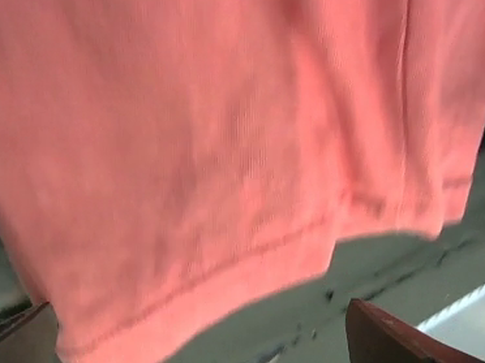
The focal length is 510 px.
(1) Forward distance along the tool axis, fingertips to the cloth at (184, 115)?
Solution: 3.9 centimeters
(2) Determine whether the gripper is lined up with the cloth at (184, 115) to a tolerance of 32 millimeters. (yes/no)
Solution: no
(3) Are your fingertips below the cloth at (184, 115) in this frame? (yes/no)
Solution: yes
